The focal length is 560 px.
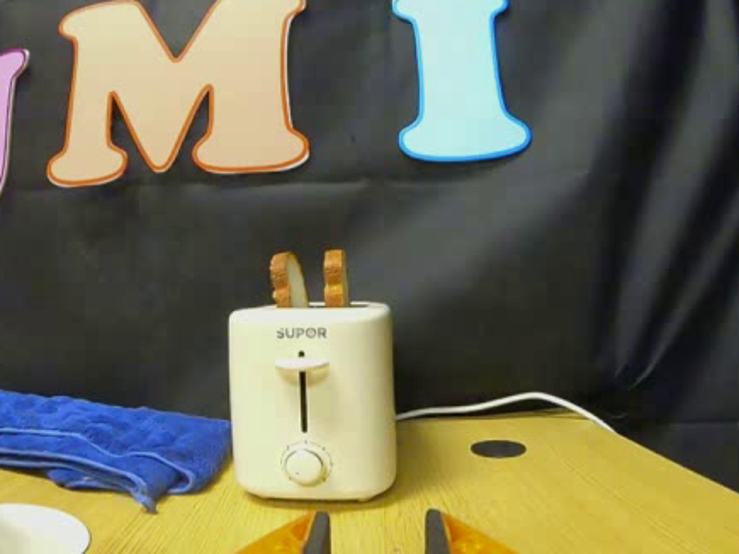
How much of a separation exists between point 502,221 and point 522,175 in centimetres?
7.6

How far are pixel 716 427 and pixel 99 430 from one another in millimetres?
754

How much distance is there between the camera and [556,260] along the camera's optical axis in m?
0.657

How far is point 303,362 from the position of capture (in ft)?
1.276

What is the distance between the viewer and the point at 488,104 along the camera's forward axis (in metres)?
0.682

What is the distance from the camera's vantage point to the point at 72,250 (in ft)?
2.353

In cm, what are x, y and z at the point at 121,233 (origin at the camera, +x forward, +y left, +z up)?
(71.3, 35.2, 7.0)

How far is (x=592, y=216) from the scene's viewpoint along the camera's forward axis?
25.53 inches

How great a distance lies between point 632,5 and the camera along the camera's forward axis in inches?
25.34

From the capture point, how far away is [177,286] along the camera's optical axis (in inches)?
28.25

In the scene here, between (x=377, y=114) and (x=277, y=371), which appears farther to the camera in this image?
(x=377, y=114)

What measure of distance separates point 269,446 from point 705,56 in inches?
31.67

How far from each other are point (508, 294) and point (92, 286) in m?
0.582

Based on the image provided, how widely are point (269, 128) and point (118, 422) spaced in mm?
459

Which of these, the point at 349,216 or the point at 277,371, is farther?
the point at 349,216

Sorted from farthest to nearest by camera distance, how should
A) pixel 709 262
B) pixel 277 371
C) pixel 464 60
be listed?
pixel 464 60
pixel 709 262
pixel 277 371

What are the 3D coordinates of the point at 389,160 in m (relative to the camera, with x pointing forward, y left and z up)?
(0.697, -0.026, 0.173)

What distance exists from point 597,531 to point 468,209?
470 millimetres

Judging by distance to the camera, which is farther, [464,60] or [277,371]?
[464,60]

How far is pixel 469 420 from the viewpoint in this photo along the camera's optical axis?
26.18 inches

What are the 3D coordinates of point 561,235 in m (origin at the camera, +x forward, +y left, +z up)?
(0.654, -0.242, 0.060)

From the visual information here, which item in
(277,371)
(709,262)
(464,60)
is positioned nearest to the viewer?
(277,371)

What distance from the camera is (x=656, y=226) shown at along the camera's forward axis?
2.106ft
